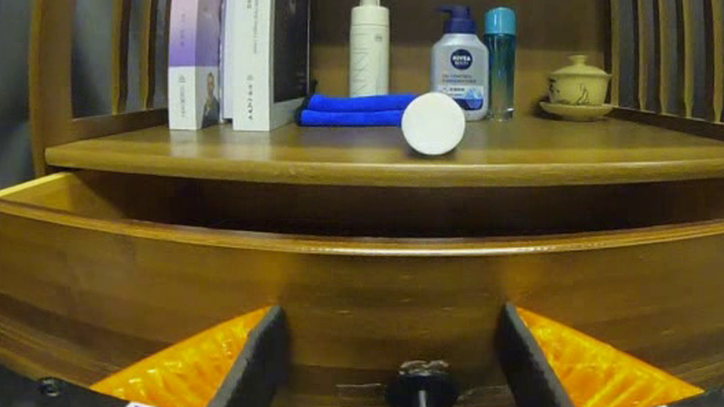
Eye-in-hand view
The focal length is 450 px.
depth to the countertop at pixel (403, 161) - 24.9 cm.
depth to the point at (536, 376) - 10.9 cm.
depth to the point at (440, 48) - 44.4 cm.
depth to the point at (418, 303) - 15.2 cm.
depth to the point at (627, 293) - 14.6 cm.
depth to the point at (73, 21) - 26.8 cm.
